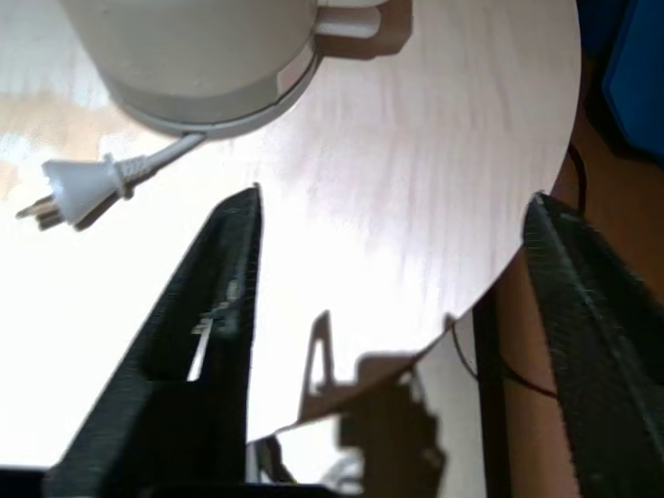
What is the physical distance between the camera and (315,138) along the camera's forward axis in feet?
1.155

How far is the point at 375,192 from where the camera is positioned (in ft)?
1.115

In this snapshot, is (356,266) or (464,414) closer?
(356,266)

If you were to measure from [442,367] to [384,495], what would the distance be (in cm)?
19.3

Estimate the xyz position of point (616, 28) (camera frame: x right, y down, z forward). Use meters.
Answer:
(0.322, -0.250, 0.631)

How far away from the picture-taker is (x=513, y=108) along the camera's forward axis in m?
0.354

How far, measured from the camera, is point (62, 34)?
0.380m

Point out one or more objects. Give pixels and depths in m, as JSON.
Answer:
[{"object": "tea puddle", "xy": [12, 132], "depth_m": 0.360}]

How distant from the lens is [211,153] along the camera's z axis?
0.350 metres

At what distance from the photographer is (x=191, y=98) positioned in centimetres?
31.2

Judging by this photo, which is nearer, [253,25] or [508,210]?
[253,25]

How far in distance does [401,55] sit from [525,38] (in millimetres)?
83

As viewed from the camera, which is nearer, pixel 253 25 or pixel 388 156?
pixel 253 25

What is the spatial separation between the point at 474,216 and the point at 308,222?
0.315 feet

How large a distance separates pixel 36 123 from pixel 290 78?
16.2 cm

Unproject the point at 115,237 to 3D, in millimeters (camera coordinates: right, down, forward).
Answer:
(-123, -7, 336)

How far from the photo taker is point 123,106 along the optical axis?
36.1cm

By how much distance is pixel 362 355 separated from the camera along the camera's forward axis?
0.313m
